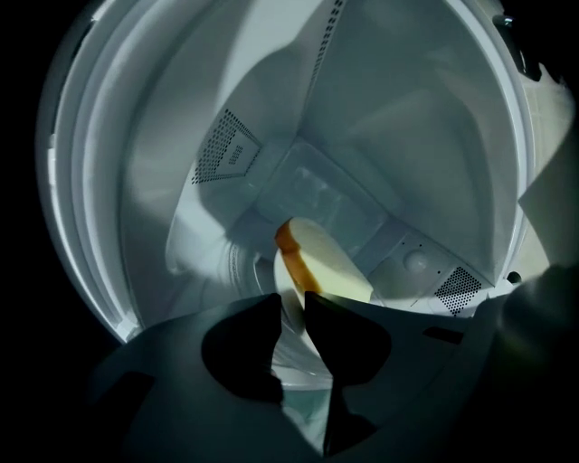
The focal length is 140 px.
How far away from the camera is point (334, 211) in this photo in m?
0.282

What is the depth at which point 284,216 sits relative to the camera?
0.283 meters

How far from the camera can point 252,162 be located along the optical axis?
0.192 meters

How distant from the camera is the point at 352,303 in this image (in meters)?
0.069

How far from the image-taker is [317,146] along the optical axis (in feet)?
0.717

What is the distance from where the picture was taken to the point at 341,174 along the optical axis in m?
0.248

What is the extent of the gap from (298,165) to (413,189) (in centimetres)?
19.9

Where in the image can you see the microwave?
(164,181)

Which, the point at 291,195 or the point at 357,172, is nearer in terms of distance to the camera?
the point at 357,172

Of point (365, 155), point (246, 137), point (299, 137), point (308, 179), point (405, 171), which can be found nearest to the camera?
point (246, 137)

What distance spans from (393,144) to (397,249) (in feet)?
0.643

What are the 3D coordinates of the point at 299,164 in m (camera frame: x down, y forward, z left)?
(-0.124, 0.245, -0.017)

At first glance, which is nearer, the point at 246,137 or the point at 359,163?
the point at 246,137

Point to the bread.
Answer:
[331, 267]

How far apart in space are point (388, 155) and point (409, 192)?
7.5cm

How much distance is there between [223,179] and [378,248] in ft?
1.013

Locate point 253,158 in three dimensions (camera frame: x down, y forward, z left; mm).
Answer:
(-105, 185, 55)

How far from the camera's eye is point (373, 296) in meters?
0.223

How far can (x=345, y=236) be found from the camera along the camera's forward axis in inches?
11.96
